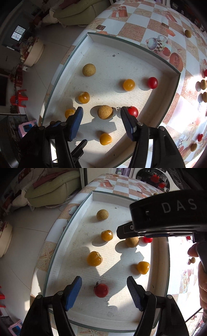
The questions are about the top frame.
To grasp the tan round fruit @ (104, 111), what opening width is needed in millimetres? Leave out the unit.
22
